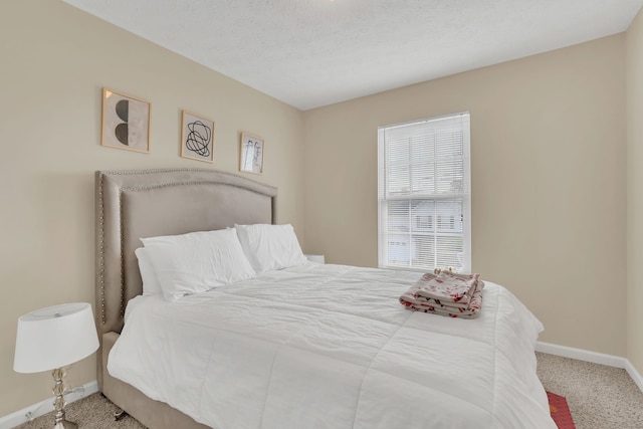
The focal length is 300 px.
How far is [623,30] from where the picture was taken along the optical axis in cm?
233

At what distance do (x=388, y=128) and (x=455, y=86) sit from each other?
0.78 m

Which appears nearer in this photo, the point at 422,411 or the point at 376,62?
the point at 422,411

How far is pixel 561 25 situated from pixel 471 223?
1.69 m

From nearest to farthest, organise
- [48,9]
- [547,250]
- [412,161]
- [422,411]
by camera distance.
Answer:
[422,411] → [48,9] → [547,250] → [412,161]

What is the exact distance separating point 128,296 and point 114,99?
4.63 ft

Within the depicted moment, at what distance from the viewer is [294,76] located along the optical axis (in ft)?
10.0

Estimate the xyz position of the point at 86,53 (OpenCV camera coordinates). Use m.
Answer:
(-1.60, -1.10, 2.04)

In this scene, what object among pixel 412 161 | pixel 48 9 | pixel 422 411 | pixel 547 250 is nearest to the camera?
pixel 422 411

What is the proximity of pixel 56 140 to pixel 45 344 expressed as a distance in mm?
1259

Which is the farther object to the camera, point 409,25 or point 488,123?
point 488,123

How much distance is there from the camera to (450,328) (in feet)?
4.37

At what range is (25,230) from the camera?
177cm

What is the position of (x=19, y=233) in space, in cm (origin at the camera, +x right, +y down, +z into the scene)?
(-176, 11, 175)

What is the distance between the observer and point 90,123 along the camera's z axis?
6.77ft

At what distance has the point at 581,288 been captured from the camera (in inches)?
98.4

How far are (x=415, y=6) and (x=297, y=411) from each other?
7.91 feet

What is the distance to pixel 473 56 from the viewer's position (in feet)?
8.79

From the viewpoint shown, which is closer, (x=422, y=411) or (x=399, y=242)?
(x=422, y=411)

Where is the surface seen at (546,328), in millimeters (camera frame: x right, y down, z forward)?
(1971, 997, 2629)

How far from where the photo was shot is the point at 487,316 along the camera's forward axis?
146 cm

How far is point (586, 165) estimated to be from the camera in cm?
247

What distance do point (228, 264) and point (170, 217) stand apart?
616mm
